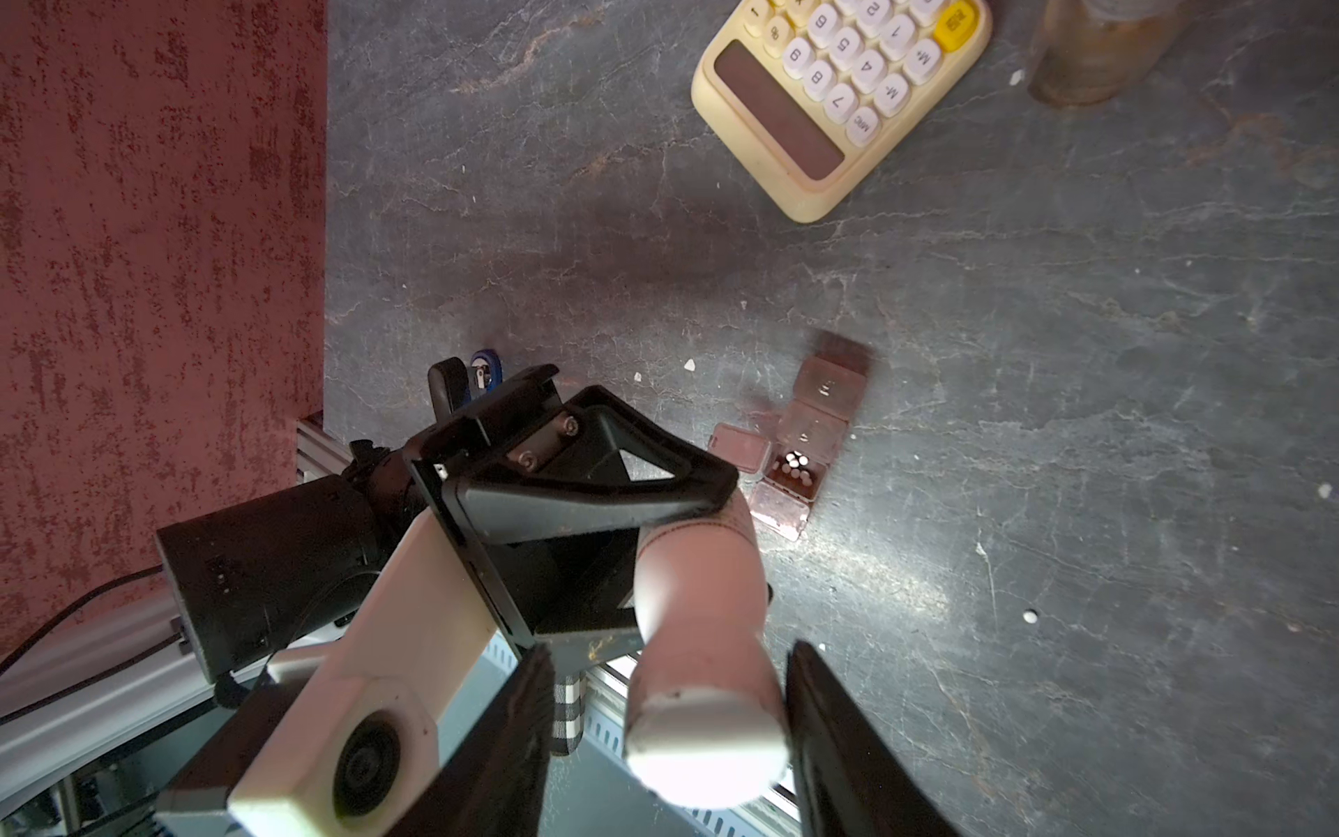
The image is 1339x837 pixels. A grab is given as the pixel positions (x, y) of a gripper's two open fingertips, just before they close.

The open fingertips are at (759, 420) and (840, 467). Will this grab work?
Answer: No

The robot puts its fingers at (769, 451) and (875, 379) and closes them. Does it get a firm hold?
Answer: No

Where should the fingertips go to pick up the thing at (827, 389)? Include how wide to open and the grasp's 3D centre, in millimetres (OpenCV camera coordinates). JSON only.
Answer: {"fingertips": [[781, 387], [869, 428]], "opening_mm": 61, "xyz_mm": [108, 0, 314]}

